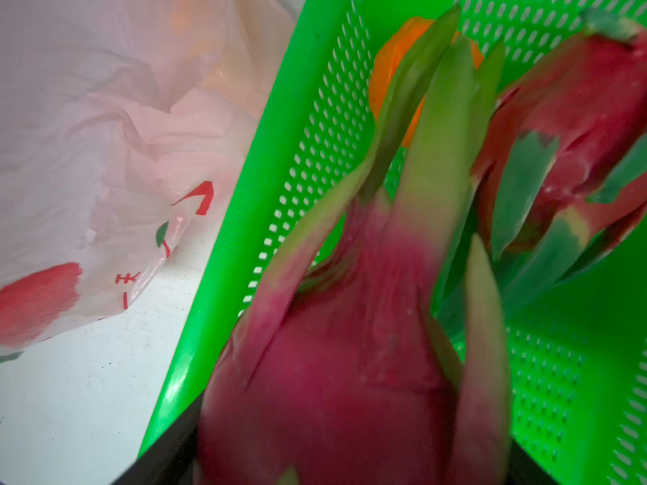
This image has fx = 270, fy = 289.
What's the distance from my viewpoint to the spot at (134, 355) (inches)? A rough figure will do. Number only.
10

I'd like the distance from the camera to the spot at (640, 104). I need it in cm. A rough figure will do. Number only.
10

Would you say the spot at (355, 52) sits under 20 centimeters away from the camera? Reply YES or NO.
YES

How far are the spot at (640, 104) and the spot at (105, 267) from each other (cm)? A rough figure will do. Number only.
26

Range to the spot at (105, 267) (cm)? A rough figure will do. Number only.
16

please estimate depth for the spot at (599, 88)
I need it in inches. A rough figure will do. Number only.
4

